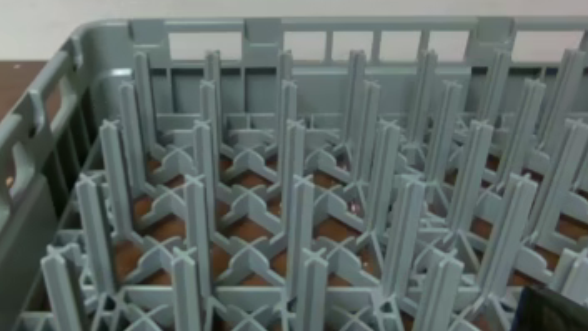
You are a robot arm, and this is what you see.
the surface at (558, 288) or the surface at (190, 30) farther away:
surface at (190, 30)
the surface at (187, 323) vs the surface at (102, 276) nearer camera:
surface at (187, 323)
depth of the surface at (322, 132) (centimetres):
45
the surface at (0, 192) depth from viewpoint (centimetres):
27
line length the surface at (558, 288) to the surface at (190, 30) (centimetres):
31
